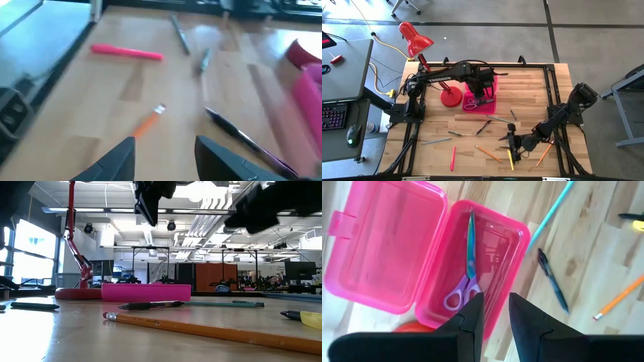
**Question:** Left or right: which way must the jaws travel to line up with the thin orange wooden pencil at pixel (x=146, y=124)?
**Answer:** left

**Question:** if the hand moves 30 centimeters straight ahead, does it still fall short of the thin orange wooden pencil at pixel (x=146, y=124)
**Answer:** No.

